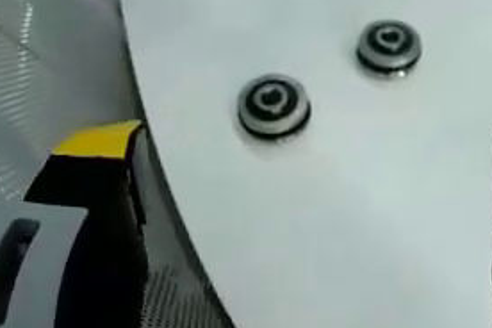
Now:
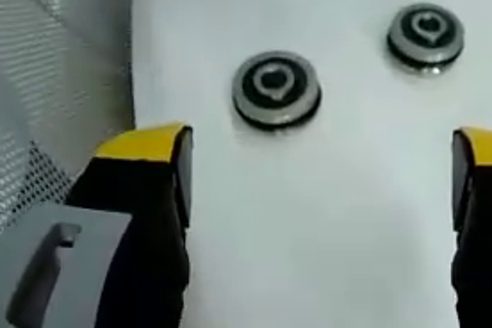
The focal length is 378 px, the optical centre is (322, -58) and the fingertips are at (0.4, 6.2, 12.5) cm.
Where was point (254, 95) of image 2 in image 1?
[256, 111]
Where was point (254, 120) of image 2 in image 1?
[257, 131]
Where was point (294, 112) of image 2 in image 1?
[290, 122]
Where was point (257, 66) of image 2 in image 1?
[256, 88]
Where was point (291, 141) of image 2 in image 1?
[290, 148]
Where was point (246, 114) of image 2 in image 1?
[250, 127]
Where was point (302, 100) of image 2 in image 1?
[295, 112]
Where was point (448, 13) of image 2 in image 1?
[406, 26]
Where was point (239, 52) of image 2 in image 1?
[238, 78]
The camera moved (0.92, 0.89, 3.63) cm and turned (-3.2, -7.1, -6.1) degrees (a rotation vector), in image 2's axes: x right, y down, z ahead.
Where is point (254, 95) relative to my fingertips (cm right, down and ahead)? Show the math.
In image 1: (256, 111)
Lens distortion: too large to triangulate
Depth by eye ≈ 16.5 cm
Right of the camera ≈ -3.2 cm
Down from the camera ≈ 7.2 cm
From the fingertips = (right, down, depth) − fingertips = (-3.2, 7.2, 16.5) − (0.4, 6.2, 12.5) = (-3.6, 1.0, 4.0) cm
Between the fingers? no
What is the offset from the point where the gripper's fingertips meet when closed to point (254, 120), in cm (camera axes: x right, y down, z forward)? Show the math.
In image 1: (257, 131)
Lens distortion: too large to triangulate
Depth by eye ≈ 15.9 cm
Right of the camera ≈ -3.1 cm
Down from the camera ≈ 8.2 cm
From the fingertips = (right, down, depth) − fingertips = (-3.1, 8.2, 15.9) − (0.4, 6.2, 12.5) = (-3.5, 2.0, 3.4) cm
Between the fingers? no
